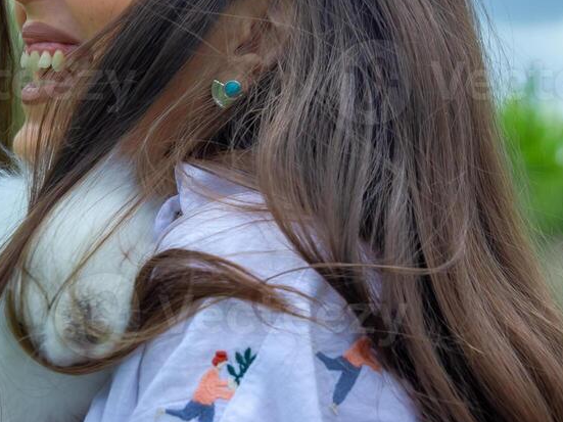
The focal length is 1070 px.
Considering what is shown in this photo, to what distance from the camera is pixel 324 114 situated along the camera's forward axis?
1.40m

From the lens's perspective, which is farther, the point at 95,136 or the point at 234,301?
the point at 95,136

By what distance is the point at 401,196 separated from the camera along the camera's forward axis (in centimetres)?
139

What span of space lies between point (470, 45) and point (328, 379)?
678 mm

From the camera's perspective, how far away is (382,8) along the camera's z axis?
153 centimetres

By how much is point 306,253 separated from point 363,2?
463 millimetres

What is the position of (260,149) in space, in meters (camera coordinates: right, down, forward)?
(-0.03, -0.08, 1.32)

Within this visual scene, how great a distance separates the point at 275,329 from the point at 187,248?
0.14 metres

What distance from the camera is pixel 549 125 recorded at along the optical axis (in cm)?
3607

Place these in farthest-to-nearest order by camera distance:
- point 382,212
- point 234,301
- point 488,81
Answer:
point 488,81
point 382,212
point 234,301

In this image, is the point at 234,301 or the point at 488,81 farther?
the point at 488,81

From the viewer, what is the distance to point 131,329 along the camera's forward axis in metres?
1.22

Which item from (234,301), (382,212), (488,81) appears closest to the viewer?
(234,301)

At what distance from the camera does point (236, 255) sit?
3.93 feet

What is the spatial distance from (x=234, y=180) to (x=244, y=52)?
0.25 metres

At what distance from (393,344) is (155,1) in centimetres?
55

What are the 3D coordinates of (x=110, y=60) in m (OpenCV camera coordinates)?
(-0.23, -0.21, 1.44)

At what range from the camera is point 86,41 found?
1.50m

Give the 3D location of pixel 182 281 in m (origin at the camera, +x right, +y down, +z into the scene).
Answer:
(-0.11, 0.08, 1.19)

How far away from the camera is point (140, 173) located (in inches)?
54.3

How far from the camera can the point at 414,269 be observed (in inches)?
51.6

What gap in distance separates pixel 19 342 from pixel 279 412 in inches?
15.3
